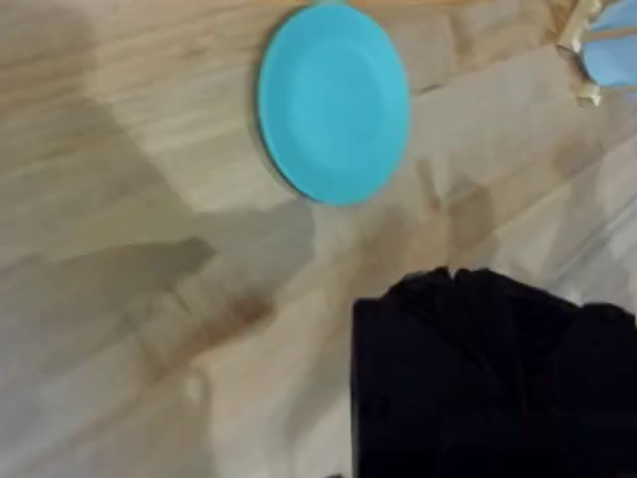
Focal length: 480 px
Q1. Which is farther from the spot the photo was taken from, the point at (447, 55) or the point at (68, 343)? Answer in a sentence.
A1. Between the point at (447, 55) and the point at (68, 343), the greater distance from the camera belongs to the point at (447, 55).

Q2. From where this photo was taken, how far away is the point at (80, 181)? Roughly is fine. Answer in a sentence.
A2. Seen from the camera, the point at (80, 181) lies at a depth of 220 mm.

Q3. So how far away from us is the point at (143, 417) in this picture? Roughly is fine. Answer in a sentence.
A3. The picture puts the point at (143, 417) at a depth of 252 mm.

Q4. the depth at the point at (173, 360)? Roughly is fine. Answer in a sentence.
A4. The range from the camera to the point at (173, 360) is 257 mm.

Q5. what depth is the point at (174, 271) at
Roughly is fine. Tell me briefly.
A5. The point at (174, 271) is at a depth of 251 mm.

Q6. Depth of the point at (193, 402) from the viewer? Roughly is fine. Answer in a sentence.
A6. Measured from the camera, the point at (193, 402) is 267 mm away.

